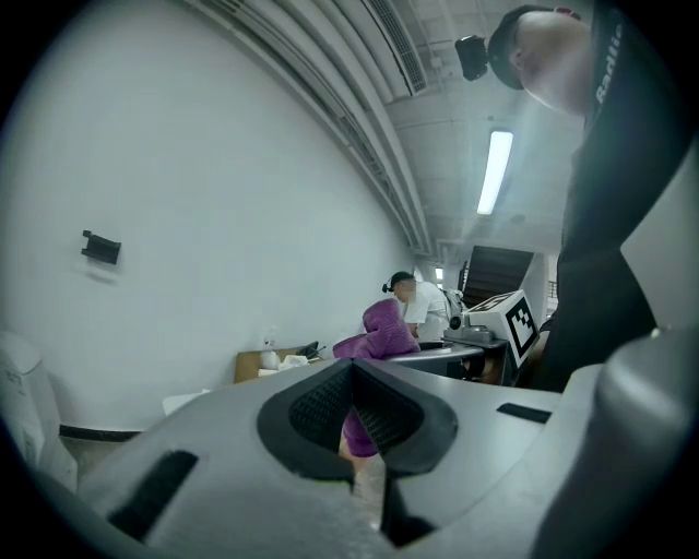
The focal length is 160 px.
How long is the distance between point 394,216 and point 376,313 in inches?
103.69

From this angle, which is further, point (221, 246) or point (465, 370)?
point (221, 246)

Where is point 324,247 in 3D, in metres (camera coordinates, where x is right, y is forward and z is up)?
(-0.215, 1.384, 0.272)

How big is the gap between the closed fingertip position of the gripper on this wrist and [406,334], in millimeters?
48

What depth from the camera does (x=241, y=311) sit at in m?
0.869

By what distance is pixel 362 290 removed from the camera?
6.548ft

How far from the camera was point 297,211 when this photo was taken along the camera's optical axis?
110.5 centimetres

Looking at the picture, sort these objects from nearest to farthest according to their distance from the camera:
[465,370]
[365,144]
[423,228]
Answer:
[465,370]
[365,144]
[423,228]

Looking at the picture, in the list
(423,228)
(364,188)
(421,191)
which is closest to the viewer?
(364,188)

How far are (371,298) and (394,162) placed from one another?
1.663 m

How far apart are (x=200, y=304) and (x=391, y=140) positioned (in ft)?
5.898

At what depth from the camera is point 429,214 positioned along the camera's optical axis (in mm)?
2516

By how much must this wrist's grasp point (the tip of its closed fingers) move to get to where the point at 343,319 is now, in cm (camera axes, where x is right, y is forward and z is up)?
(-7.9, 163.8, -38.1)

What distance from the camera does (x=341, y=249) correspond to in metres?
1.570

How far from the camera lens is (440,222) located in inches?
101.62

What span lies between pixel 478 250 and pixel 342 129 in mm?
3201

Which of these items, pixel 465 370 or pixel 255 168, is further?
pixel 255 168

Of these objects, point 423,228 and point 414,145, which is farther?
point 423,228

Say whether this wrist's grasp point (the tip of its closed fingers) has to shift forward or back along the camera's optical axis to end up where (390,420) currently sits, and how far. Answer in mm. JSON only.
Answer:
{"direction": "back", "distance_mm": 43}

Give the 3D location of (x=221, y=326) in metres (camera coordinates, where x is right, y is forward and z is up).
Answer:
(-0.719, 0.768, -0.268)

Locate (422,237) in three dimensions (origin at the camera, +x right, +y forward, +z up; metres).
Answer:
(1.307, 2.816, 0.759)

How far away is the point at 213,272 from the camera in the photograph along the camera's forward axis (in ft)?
2.354

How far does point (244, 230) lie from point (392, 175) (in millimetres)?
1543

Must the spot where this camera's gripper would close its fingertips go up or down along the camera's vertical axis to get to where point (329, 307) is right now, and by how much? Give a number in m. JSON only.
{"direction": "down", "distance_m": 0.212}

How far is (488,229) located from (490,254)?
2.334ft

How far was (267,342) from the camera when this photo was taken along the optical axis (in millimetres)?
910

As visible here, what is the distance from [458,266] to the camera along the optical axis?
3966 millimetres
